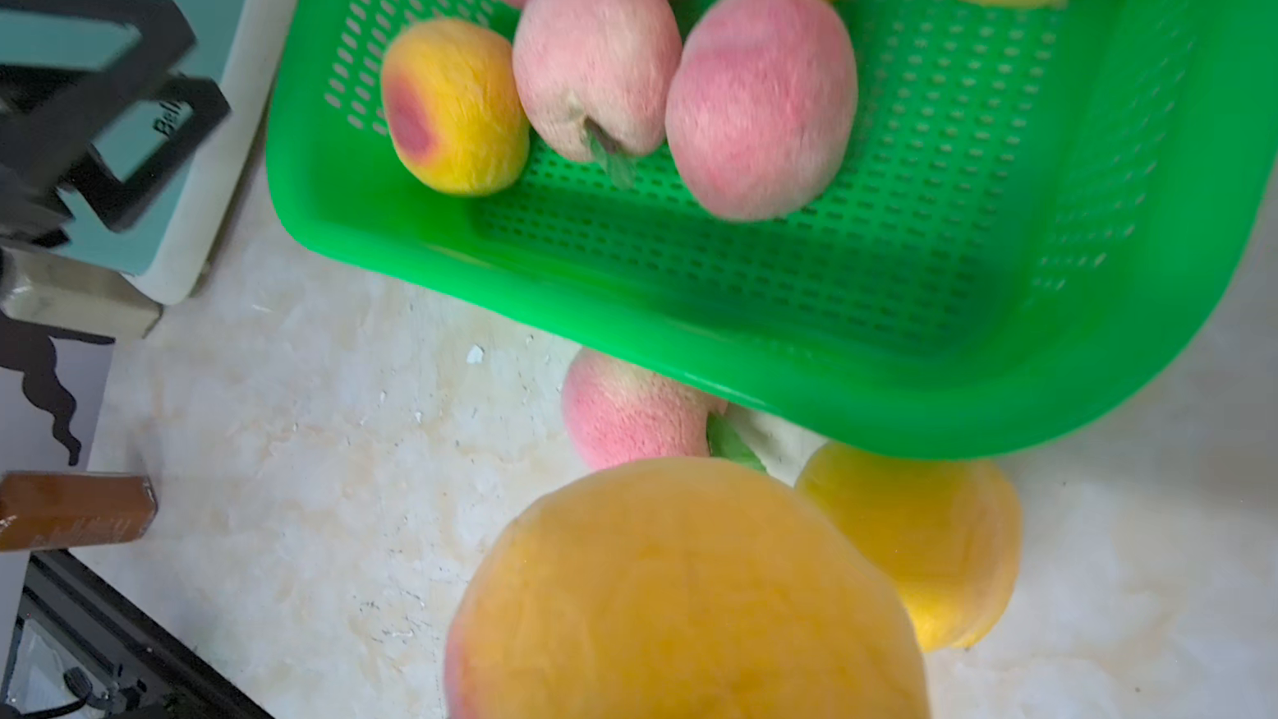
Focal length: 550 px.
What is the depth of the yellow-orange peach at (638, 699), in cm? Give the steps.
Real span ≈ 6.5 cm
Opposite edges: (448, 699), (928, 699)
Span in the image = 928 − 448 = 480 px
Distance = focal length × real span / span in the image = 550 × 6.5 / 480 = 7.4 cm
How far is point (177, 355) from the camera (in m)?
0.471
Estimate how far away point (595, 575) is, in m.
0.072
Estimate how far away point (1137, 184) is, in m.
0.145
